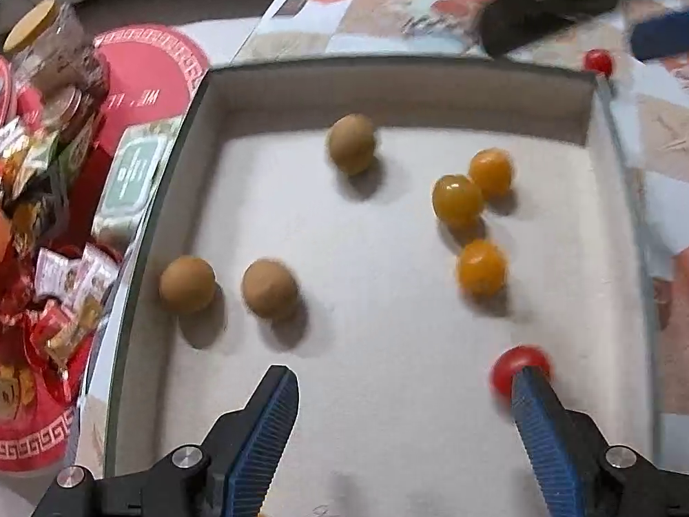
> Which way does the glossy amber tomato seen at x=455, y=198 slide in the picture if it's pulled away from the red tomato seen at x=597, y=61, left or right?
left
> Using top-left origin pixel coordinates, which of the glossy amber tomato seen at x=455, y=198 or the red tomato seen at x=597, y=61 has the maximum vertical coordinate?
the glossy amber tomato
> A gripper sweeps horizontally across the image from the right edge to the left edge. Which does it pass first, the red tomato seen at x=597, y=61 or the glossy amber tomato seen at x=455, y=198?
the red tomato
